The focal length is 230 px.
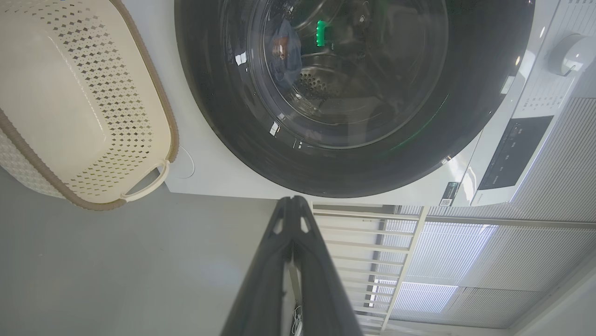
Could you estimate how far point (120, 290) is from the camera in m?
0.440

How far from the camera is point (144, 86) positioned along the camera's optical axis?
1.209 ft

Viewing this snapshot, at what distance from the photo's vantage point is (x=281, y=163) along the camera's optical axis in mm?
407

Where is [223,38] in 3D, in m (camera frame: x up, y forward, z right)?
(0.169, 0.306, -0.102)

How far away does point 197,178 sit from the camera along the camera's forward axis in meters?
0.502

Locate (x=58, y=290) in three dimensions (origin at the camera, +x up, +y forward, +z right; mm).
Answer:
(-200, 330, -376)

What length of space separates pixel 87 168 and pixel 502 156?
0.714 metres

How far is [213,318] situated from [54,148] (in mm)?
743

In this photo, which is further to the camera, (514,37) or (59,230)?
(59,230)

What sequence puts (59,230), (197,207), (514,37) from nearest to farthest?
(514,37) < (59,230) < (197,207)

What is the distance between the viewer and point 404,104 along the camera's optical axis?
0.350 metres

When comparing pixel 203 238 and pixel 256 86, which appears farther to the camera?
pixel 203 238

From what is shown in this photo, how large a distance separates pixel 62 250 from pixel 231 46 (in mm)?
413

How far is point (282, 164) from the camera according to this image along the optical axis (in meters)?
0.408

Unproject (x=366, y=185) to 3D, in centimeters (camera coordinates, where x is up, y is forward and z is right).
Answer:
(-4.1, 40.1, 12.0)

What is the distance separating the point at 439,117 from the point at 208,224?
72.7cm

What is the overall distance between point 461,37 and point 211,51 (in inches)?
12.77

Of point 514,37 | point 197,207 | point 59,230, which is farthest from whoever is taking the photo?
point 197,207

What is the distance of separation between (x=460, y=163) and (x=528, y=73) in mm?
162

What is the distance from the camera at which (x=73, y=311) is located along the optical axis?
350 millimetres

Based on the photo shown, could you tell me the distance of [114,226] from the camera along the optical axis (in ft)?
1.413

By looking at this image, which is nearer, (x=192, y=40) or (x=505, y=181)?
(x=192, y=40)

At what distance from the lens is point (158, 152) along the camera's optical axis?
409 millimetres
